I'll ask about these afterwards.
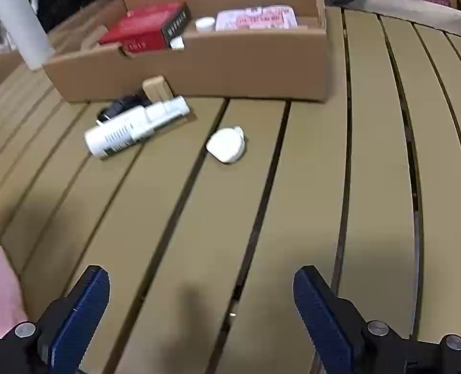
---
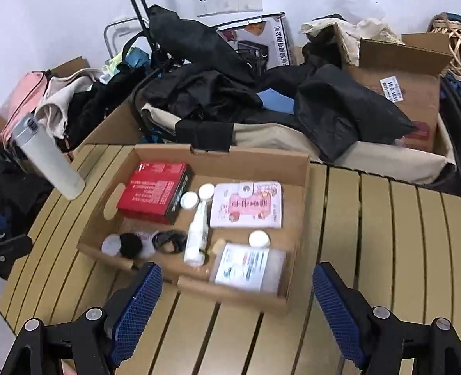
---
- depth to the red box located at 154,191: 38.2 cm
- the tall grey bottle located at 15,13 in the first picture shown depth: 35.2 cm
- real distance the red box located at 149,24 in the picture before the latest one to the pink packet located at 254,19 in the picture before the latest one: 14.1 cm
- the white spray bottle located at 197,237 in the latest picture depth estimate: 33.1 cm
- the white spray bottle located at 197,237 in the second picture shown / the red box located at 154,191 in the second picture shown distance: 11.2 cm
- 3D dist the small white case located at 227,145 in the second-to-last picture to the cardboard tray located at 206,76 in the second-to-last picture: 8.0 cm
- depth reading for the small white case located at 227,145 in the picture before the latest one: 23.2 cm
